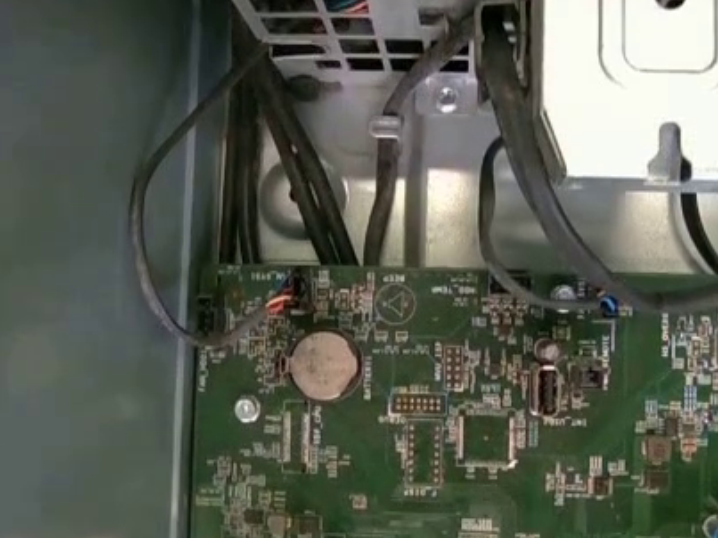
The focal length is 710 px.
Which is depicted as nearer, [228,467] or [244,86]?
[228,467]

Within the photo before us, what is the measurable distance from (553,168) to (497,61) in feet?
0.091

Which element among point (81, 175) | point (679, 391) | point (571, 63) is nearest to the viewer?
point (571, 63)

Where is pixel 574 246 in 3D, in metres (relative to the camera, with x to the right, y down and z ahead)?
(0.048, -0.005, 0.154)

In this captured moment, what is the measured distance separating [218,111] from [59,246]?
0.096 meters

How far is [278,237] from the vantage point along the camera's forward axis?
9.39 inches

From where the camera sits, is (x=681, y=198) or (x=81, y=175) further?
(x=681, y=198)

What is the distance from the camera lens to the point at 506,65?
14.7 cm

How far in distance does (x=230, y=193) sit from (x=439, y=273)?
0.246ft

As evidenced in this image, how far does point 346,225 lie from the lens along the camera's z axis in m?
0.235

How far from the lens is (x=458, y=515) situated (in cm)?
20.4

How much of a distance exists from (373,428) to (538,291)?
0.212ft

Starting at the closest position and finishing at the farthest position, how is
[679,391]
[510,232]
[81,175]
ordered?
[81,175] < [679,391] < [510,232]

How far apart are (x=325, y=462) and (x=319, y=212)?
7.8 cm

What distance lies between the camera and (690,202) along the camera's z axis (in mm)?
209

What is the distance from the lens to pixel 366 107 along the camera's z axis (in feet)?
0.787

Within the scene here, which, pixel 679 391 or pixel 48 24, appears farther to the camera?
pixel 679 391

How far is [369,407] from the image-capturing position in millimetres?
212

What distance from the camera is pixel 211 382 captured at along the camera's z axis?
21.9 cm

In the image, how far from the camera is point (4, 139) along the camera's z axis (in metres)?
0.136

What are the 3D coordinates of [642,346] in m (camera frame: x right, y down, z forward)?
(0.084, 0.023, 0.203)

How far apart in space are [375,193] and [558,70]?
0.358 feet

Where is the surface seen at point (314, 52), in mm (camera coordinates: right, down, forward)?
(-13, -64, 217)
